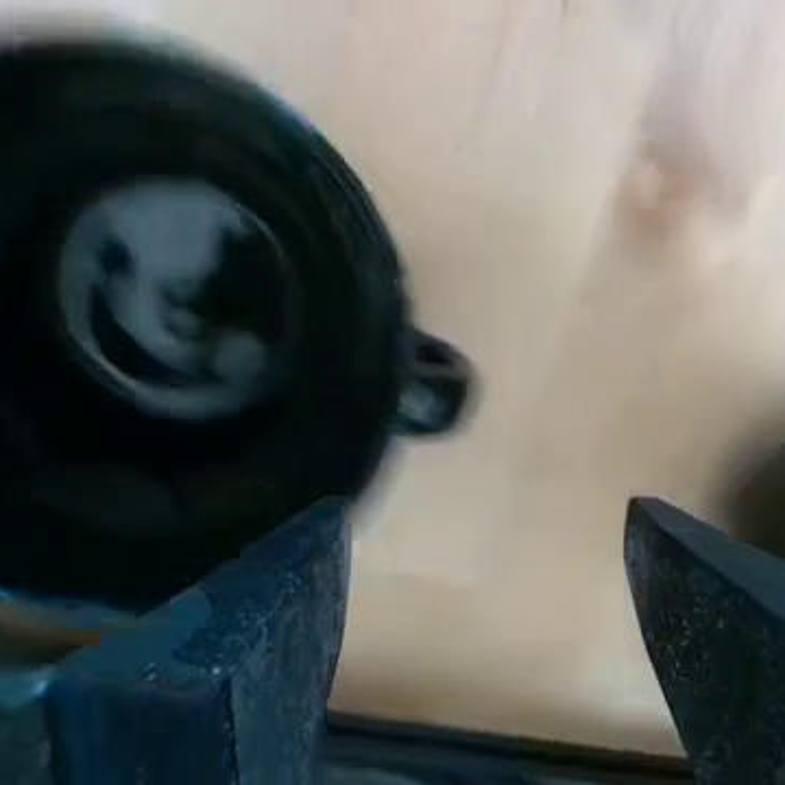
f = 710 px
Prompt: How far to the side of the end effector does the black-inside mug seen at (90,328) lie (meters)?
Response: left 0.103 m

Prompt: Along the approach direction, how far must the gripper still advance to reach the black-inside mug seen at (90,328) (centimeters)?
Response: 9.6 cm

